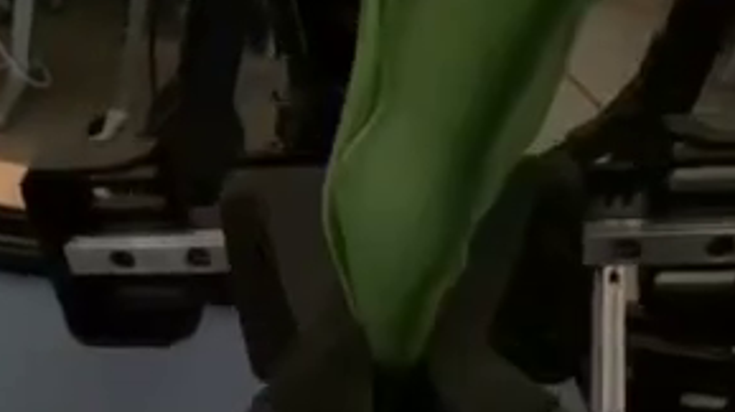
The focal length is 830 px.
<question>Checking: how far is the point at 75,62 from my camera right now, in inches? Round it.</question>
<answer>130 inches</answer>
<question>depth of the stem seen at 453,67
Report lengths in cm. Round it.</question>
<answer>9 centimeters</answer>
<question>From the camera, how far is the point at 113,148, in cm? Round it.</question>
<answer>22 centimeters</answer>
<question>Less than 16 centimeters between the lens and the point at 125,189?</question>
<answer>No</answer>
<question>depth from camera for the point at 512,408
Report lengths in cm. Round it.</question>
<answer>7 centimeters</answer>
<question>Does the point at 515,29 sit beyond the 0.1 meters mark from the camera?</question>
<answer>No</answer>
